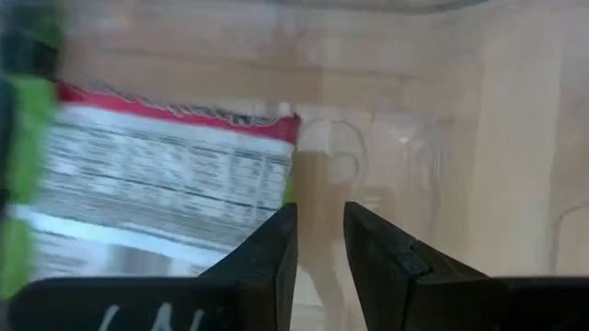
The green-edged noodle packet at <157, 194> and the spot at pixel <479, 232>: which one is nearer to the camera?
The green-edged noodle packet at <157, 194>.
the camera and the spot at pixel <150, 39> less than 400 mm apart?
Yes.
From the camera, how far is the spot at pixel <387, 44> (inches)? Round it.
~7 in.
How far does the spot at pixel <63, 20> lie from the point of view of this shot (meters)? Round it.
~0.18 m.
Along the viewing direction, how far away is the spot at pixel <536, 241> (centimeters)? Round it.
~17 cm.
